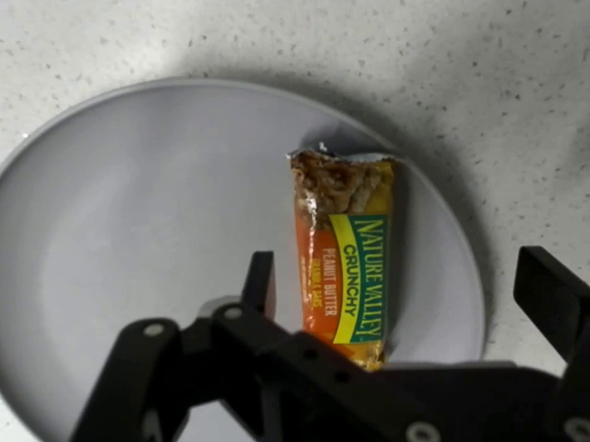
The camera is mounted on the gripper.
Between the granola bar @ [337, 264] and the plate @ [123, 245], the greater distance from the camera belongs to the plate.
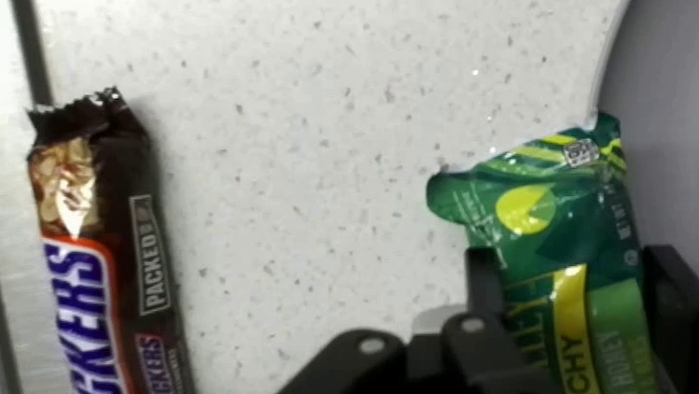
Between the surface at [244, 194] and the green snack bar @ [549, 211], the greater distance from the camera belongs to the surface at [244, 194].
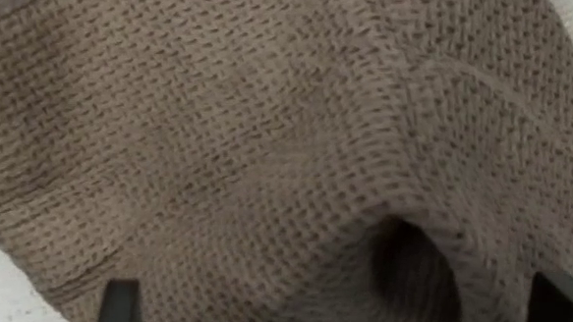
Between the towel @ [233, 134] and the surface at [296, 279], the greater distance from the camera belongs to the towel @ [233, 134].
